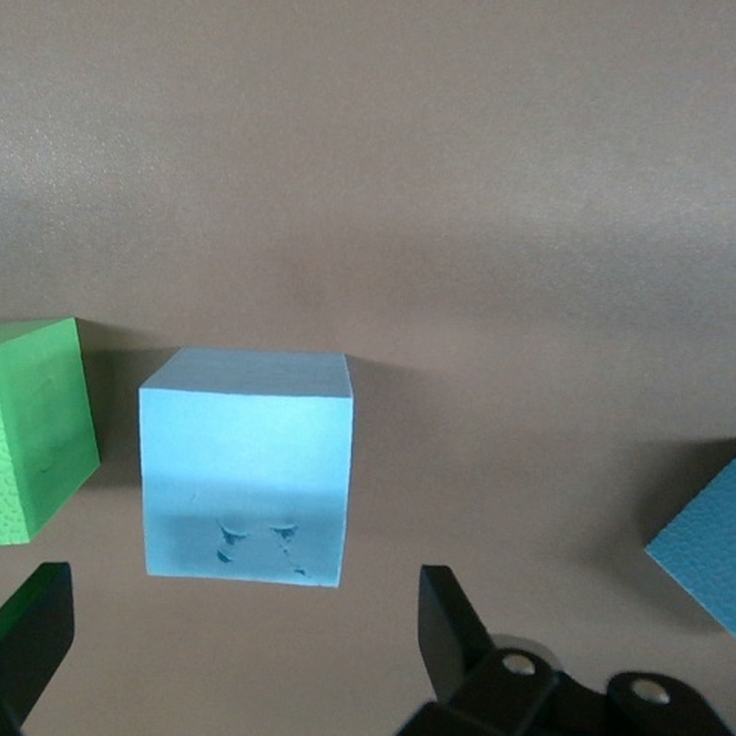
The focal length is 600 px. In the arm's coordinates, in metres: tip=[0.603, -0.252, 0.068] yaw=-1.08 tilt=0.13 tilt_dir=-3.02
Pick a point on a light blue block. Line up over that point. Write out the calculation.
Light blue block: pixel (244, 483)
Going straight down, the gripper lands at: (250, 570)
Offset right in the image ≈ -0.001 m
Offset up in the image ≈ 0.029 m
Image right, in the arm's axes = (cos(yaw), sin(yaw)) = (cos(-1.08), sin(-1.08)) = (0.471, -0.882)
Image up, in the arm's axes = (-sin(yaw), cos(yaw)) = (0.882, 0.471)
Move = offset right × image right + offset up × image up = -0.001 × (0.471, -0.882) + 0.029 × (0.882, 0.471) = (0.025, 0.015) m
New position = tip + move = (0.603, -0.252) + (0.025, 0.015) = (0.628, -0.237) m
Length of the move = √(0.025² + 0.015²) = 0.029 m
Already lined up (within 0.02 m)? 0.029 ≥ 0.02, so no
